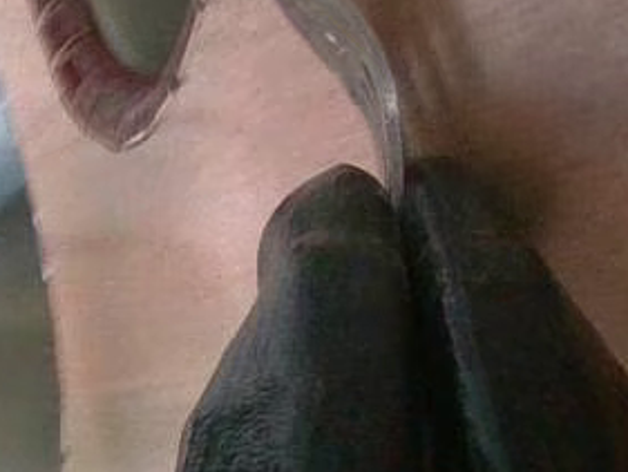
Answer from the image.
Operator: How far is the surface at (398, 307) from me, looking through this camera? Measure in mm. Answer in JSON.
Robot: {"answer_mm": 74}
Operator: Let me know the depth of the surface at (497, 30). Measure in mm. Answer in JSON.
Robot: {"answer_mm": 89}
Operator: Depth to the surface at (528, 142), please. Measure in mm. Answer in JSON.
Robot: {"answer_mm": 89}
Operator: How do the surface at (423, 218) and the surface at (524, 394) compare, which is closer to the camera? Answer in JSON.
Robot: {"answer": "surface at (524, 394)"}
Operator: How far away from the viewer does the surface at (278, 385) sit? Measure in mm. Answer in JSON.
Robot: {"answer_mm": 65}
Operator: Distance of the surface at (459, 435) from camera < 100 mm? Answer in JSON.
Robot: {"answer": true}
